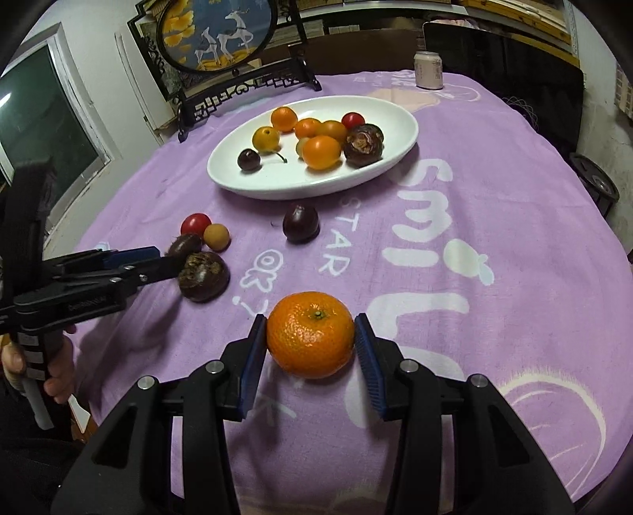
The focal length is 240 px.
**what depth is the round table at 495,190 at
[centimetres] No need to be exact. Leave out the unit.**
18

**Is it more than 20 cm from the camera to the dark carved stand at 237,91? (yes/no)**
yes

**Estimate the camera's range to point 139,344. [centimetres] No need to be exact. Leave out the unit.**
16

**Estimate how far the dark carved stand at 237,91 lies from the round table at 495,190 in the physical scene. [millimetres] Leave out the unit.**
638

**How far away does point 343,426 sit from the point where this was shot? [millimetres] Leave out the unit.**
105

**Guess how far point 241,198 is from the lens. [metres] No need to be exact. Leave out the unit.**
0.26

